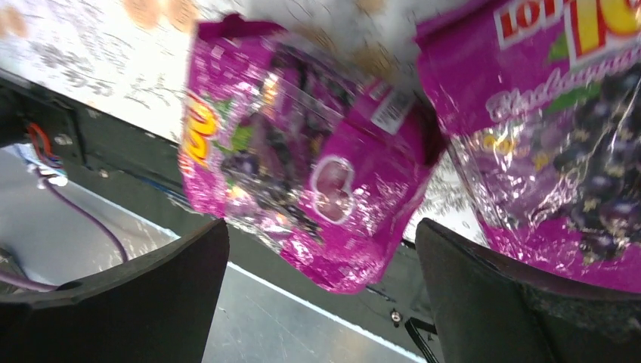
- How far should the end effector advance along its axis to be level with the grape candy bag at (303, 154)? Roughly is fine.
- 0.04 m
